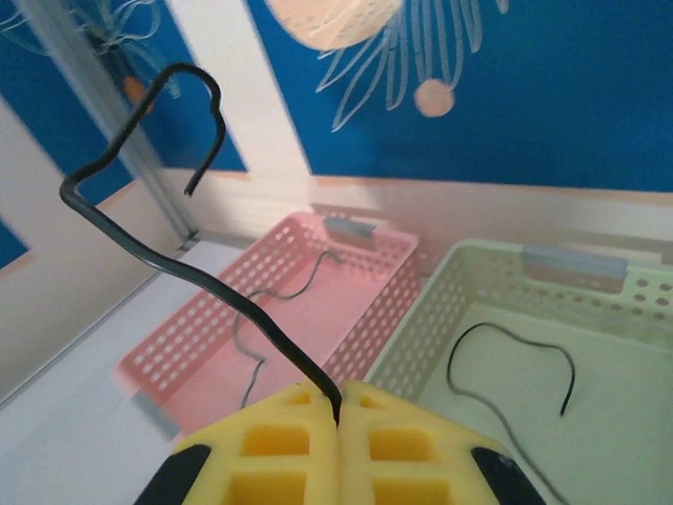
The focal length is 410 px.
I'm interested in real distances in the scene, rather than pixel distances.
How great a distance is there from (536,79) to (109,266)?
28.78 inches

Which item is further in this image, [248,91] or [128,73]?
[128,73]

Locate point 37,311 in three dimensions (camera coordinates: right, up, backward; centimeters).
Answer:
(-48.6, -9.7, -66.9)

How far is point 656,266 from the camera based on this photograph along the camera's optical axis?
1.035 ft

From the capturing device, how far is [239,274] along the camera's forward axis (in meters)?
0.518

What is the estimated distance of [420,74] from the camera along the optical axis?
0.363 meters

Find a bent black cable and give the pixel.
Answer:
(317, 377)

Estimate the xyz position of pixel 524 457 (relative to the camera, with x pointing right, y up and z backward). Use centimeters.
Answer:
(14.6, -15.7, -31.5)

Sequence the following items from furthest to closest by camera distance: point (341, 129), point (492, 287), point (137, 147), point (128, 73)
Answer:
point (137, 147)
point (128, 73)
point (341, 129)
point (492, 287)

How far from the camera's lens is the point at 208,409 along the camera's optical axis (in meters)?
0.445

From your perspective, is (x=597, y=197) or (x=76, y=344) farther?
(x=76, y=344)

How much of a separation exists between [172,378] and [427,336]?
0.294 m

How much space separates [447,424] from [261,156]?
538 mm

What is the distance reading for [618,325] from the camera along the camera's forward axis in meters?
0.357

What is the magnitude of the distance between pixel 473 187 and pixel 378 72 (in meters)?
0.144

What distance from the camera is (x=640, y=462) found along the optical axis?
28.9 cm

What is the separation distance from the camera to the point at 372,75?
390 mm

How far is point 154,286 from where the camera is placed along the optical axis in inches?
27.17
